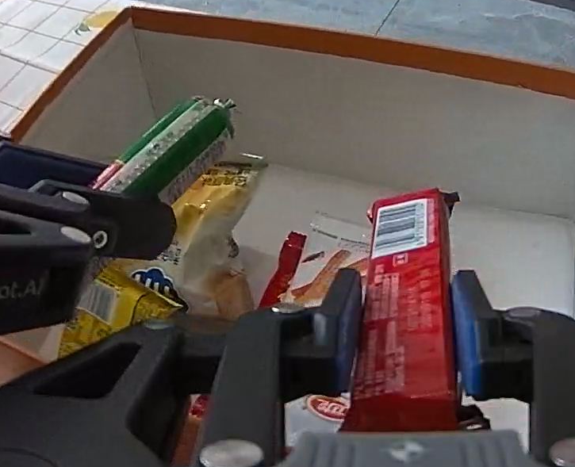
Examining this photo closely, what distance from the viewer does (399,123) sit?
12.53 inches

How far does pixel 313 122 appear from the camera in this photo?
341 millimetres

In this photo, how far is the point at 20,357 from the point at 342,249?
6.62 inches

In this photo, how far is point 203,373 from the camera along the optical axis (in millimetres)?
91

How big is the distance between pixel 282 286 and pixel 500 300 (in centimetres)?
11.9

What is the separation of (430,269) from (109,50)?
0.253m

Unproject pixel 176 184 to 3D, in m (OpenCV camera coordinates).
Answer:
(-0.035, -0.015, 0.186)

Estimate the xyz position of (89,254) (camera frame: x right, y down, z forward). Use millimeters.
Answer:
(-42, 5, 120)

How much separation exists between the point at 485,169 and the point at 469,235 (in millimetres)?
42

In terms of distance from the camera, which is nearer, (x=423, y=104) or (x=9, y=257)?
(x=9, y=257)

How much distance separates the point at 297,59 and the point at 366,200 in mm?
100

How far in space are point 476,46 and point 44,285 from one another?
3.789ft

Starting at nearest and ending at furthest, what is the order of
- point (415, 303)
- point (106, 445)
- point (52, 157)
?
1. point (106, 445)
2. point (415, 303)
3. point (52, 157)

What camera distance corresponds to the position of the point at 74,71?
296mm

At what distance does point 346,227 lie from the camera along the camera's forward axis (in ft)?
1.035

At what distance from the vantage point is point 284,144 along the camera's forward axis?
1.199 feet

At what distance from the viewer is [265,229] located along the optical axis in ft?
1.168

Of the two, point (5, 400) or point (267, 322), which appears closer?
point (5, 400)

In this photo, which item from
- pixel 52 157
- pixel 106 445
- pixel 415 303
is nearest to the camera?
pixel 106 445

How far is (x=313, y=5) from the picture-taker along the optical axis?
4.079 ft

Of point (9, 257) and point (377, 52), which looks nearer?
point (9, 257)

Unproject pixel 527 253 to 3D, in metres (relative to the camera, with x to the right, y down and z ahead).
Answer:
(0.138, 0.014, 0.325)

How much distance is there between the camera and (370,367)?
0.381ft
